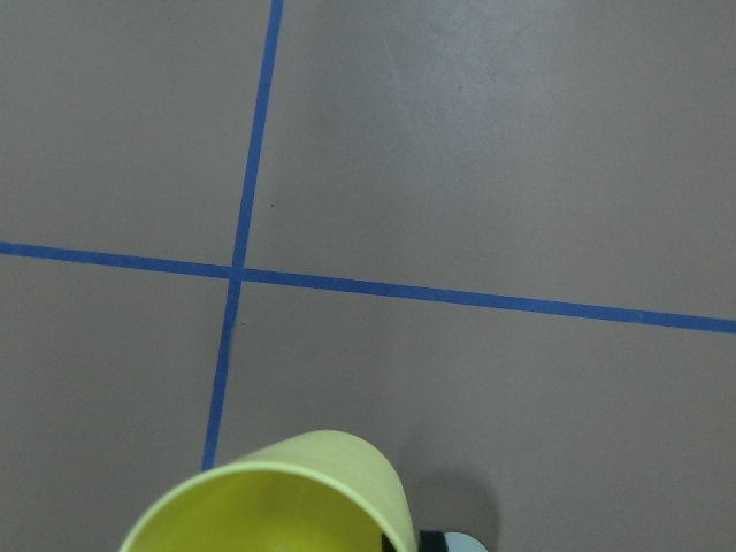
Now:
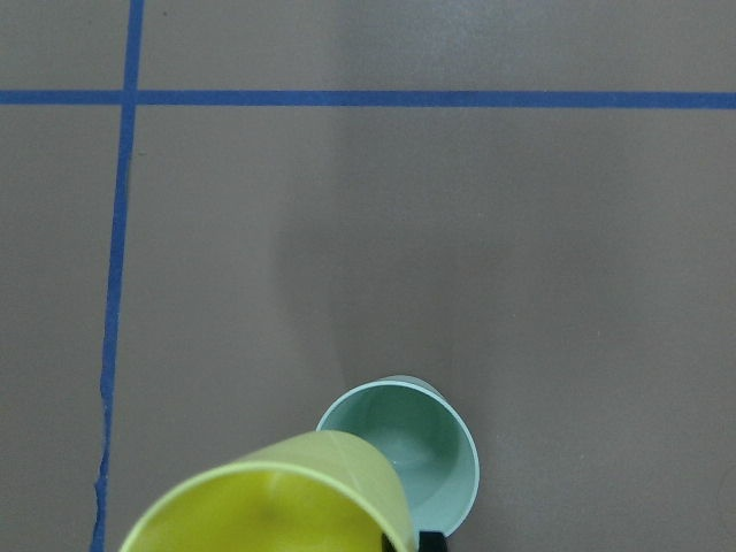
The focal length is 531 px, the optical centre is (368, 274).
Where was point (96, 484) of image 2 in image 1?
out of view
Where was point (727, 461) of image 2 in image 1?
out of view
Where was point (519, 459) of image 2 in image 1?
out of view
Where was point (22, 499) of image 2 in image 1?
out of view
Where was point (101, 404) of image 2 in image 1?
hidden
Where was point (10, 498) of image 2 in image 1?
out of view
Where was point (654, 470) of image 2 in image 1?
out of view
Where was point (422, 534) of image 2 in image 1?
on the gripper
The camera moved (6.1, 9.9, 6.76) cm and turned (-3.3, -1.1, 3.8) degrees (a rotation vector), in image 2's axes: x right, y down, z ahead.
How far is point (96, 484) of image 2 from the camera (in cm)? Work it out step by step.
In image 1: out of view, so can't triangulate
Depth by eye: about 34.2 cm
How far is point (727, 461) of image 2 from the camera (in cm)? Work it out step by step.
In image 1: out of view, so can't triangulate
Depth by eye: about 30.2 cm
